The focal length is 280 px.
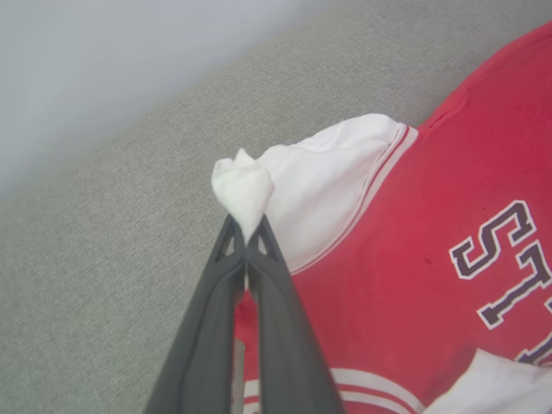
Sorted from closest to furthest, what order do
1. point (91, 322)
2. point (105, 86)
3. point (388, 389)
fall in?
point (388, 389), point (91, 322), point (105, 86)

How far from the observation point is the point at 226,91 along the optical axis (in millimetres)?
308

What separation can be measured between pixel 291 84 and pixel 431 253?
209 millimetres

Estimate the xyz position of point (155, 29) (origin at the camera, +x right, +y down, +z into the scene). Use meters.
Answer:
(-0.164, -0.243, 0.361)

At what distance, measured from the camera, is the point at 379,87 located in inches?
10.99

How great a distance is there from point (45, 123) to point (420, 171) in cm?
45.9

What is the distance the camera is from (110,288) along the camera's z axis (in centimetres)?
21.4

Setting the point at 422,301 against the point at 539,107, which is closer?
the point at 422,301

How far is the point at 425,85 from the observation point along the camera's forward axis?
275mm

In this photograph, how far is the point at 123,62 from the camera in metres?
0.36

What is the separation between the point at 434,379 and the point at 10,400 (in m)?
0.29

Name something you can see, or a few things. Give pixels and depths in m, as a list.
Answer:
- garment [465, 189]: 0.223 m

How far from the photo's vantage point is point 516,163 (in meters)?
0.23

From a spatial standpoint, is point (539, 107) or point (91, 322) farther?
point (539, 107)

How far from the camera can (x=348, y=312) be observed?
0.19m

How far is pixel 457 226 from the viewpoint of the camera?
21.2 cm

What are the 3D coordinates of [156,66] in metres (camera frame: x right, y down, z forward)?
(-0.178, -0.210, 0.398)
